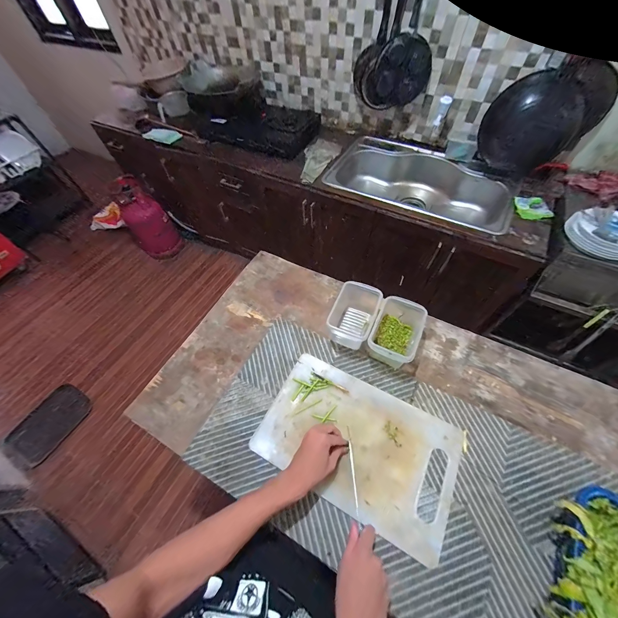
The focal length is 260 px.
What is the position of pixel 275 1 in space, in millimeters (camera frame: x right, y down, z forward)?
(-165, -1518, 1296)

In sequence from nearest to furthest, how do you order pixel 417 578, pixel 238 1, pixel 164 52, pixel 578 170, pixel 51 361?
pixel 417 578 → pixel 578 170 → pixel 238 1 → pixel 51 361 → pixel 164 52

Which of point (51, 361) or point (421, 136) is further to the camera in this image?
point (51, 361)

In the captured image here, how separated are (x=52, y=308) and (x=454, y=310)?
251.7cm

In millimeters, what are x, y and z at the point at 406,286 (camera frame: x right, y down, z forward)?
(471, -107, 1276)

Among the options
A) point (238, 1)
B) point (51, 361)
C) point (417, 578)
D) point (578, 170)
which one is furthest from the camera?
point (51, 361)

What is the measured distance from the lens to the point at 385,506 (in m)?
0.504

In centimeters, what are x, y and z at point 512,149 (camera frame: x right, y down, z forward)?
(89.1, -69.9, 115.3)

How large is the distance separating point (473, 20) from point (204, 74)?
1.453 metres

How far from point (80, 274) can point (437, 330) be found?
2469 millimetres

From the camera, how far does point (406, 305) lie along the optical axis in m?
0.667

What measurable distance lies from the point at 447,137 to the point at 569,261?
0.824 metres

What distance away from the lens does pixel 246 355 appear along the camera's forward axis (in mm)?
697

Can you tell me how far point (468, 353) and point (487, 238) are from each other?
2.036ft

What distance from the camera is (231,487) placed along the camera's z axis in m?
0.534

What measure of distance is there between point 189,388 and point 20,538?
1.230m

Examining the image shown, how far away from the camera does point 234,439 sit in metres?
0.583

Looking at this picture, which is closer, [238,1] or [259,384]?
[259,384]

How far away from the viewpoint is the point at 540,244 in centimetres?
98.2

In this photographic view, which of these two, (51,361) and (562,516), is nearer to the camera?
(562,516)

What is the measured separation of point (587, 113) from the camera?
1015 millimetres

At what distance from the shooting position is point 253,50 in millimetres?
1503

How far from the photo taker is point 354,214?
4.232 ft
